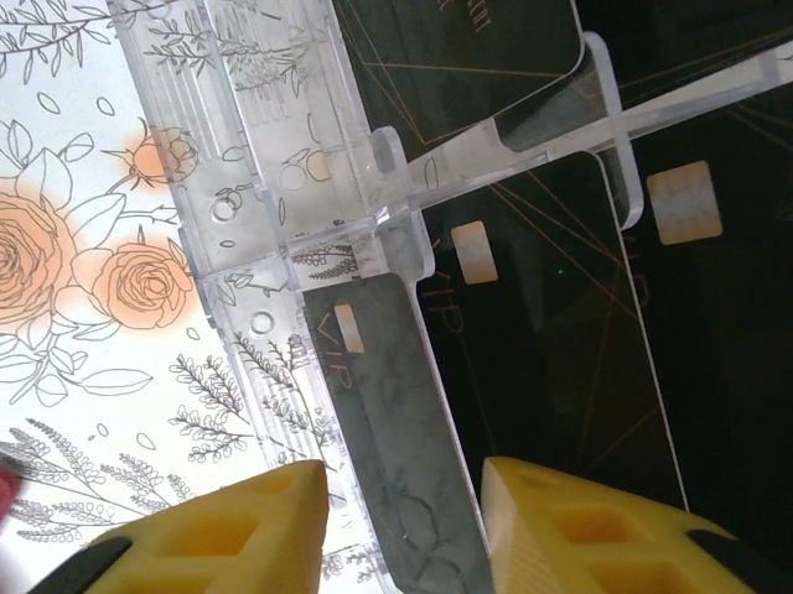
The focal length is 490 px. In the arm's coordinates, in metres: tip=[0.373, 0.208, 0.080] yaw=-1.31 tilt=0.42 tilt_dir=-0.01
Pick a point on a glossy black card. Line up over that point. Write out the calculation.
Glossy black card: at (538, 339)
Going straight down, the gripper lands at: (379, 400)
Error right in the picture ≈ 0.023 m
Error up in the picture ≈ 0.027 m
Picture right, in the arm's axes = (cos(yaw), sin(yaw)) = (cos(-1.31), sin(-1.31)) = (0.258, -0.966)
Picture up, in the arm's axes = (-sin(yaw), cos(yaw)) = (0.966, 0.258)
Move = error right × picture right + error up × picture up = 0.023 × (0.258, -0.966) + 0.027 × (0.966, 0.258) = (0.032, -0.015) m
Goal = tip + move = (0.373, 0.208) + (0.032, -0.015) = (0.405, 0.193) m
Length of the move = √(0.032² + (-0.015)²) = 0.035 m
Lined up already (within 0.02 m)? 0.035 ≥ 0.02, so no
